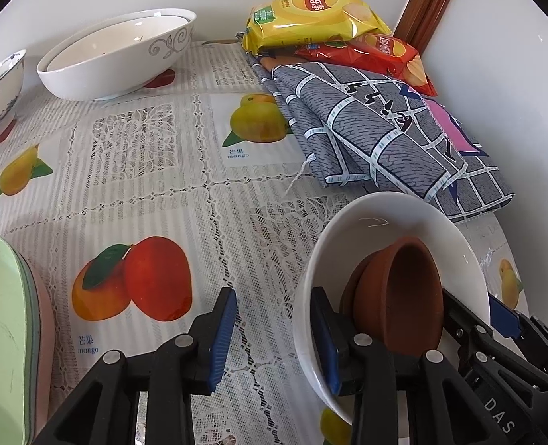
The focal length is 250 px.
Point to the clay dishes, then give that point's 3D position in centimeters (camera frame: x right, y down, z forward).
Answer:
(402, 294), at (6.7, 3.7, 11.2)

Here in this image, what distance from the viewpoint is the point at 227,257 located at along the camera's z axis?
145mm

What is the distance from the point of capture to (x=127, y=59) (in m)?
0.15

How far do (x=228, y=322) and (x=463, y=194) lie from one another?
0.827 feet

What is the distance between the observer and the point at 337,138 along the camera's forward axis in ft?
0.57

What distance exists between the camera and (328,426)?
10.5cm

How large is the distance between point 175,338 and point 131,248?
3.37 inches

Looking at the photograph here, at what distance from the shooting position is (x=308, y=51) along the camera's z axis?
26.9 cm

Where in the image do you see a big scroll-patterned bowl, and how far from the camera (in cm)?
(123, 55), 14.2 cm

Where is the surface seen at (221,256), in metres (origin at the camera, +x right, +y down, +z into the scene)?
(-0.032, 0.020, 0.145)

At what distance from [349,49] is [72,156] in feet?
1.12

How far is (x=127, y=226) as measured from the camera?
14.1 cm

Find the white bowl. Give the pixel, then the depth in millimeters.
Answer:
[390,210], 122 millimeters

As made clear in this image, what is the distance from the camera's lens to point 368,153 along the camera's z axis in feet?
0.47

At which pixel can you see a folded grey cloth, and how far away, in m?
(387, 134), 0.135 m

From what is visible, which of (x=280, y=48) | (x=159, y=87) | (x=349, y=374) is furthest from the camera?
(x=280, y=48)

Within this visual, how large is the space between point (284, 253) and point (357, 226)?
2.07 inches

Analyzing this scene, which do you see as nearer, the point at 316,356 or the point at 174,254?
the point at 316,356

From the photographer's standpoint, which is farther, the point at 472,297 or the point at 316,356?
the point at 472,297

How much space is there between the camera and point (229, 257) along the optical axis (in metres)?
0.15

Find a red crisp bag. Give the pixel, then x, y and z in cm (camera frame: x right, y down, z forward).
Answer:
(390, 55), at (15.9, -23.1, 25.0)

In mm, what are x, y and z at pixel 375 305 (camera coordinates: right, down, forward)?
(40, 32, 86)

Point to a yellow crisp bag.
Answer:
(314, 19)
